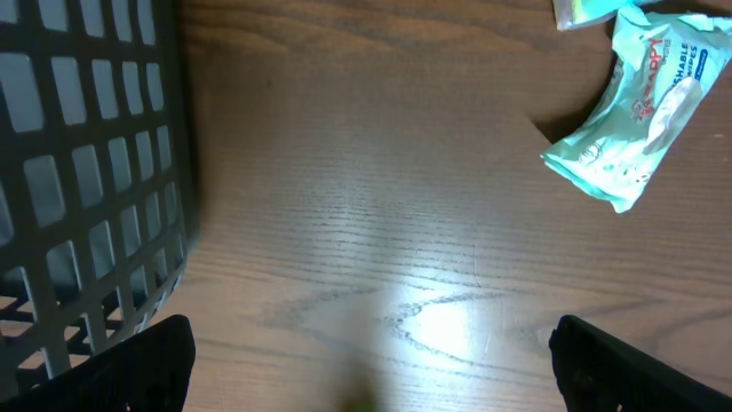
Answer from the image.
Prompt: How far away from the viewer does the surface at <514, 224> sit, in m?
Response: Close to 0.28 m.

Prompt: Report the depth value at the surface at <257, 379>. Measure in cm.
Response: I'd say 35 cm.

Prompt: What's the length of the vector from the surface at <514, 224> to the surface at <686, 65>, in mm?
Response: About 135 mm.

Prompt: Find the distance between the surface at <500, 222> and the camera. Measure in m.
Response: Roughly 0.28 m.

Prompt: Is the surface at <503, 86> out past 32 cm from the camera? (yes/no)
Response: no

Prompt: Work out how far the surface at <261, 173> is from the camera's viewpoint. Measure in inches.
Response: Depth: 11 in.

